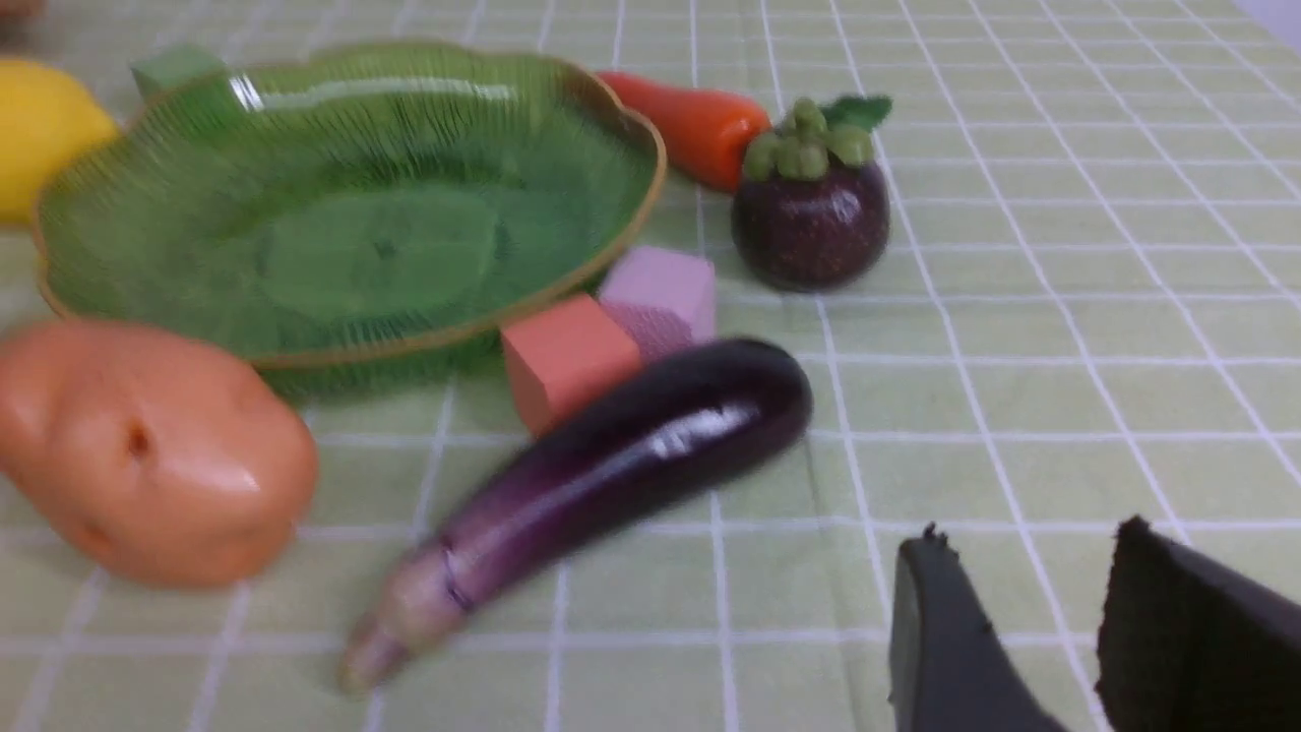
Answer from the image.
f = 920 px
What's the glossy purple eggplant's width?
3.3cm
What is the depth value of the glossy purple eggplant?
28.2cm
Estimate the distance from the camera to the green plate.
43.9cm
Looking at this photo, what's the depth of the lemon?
40.5cm
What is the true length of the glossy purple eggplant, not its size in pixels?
14.9cm
